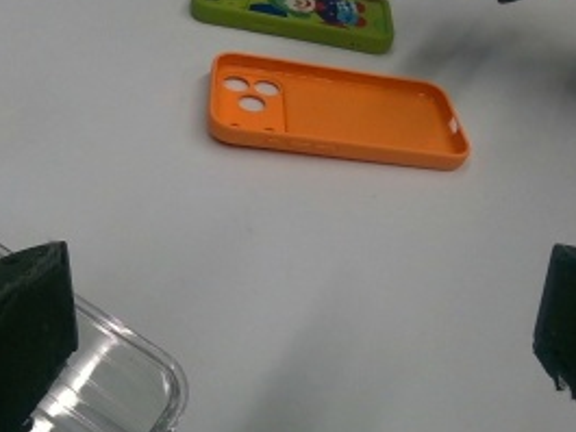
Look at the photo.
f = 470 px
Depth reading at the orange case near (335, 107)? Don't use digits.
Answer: thirty centimetres
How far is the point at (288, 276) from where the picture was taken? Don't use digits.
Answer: twenty-one centimetres
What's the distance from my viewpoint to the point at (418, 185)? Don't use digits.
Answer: twenty-seven centimetres
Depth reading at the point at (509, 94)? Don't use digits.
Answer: thirty-five centimetres
